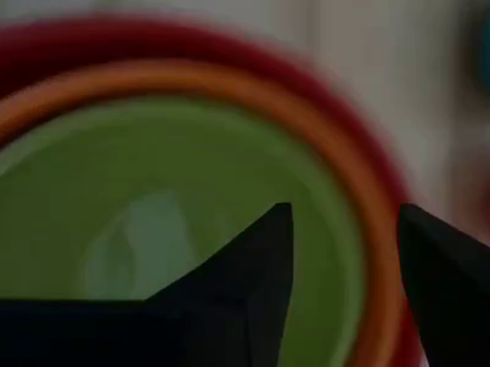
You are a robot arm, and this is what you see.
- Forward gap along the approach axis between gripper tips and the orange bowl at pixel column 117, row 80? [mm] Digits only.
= 54
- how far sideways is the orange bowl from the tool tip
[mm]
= 82 to the left
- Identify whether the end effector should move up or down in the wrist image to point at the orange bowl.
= up
